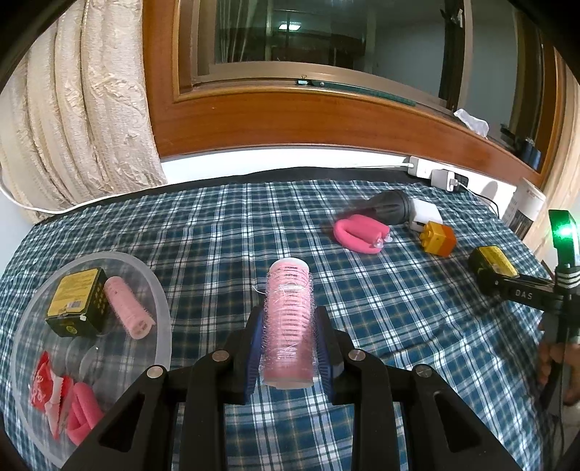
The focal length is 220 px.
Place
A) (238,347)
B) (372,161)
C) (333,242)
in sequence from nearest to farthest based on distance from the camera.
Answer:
(238,347), (333,242), (372,161)

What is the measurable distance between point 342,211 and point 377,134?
0.702ft

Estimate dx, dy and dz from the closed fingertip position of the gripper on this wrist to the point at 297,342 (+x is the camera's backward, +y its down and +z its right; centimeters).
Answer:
(3.1, 0.6, 0.3)

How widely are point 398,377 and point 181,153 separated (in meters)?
0.422

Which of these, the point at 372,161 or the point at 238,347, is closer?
the point at 238,347

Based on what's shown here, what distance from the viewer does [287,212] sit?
298 mm

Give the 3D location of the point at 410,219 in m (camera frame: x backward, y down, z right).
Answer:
(-0.285, -0.051, 0.171)

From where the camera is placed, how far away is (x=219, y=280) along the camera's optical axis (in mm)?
206

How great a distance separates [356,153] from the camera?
0.404 m

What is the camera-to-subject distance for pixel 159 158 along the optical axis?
12.75 inches

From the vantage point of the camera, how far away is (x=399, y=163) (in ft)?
1.383

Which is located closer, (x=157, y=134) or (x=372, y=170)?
(x=157, y=134)

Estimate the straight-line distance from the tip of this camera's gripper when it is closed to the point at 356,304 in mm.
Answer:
89

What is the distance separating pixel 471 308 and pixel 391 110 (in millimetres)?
374

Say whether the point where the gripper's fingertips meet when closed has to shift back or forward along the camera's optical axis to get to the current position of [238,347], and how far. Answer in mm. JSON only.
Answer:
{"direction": "back", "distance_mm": 51}

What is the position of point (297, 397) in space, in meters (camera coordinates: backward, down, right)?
(-0.132, 0.099, 0.004)

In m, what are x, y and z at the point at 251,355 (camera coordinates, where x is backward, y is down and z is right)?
(-0.076, 0.038, -0.015)

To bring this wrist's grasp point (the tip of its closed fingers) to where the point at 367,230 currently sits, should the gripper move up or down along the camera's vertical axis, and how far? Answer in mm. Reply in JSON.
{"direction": "up", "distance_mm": 61}

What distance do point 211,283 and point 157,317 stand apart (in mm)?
72

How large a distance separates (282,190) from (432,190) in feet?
1.049

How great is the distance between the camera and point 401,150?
407mm

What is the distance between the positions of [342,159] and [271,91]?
0.629ft

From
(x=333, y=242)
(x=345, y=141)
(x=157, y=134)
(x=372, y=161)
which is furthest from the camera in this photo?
(x=372, y=161)

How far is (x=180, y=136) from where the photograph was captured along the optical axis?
1.017 ft

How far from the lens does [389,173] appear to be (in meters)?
0.425

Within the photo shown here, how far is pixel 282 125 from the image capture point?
34.0 centimetres

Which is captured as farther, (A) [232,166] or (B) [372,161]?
(B) [372,161]
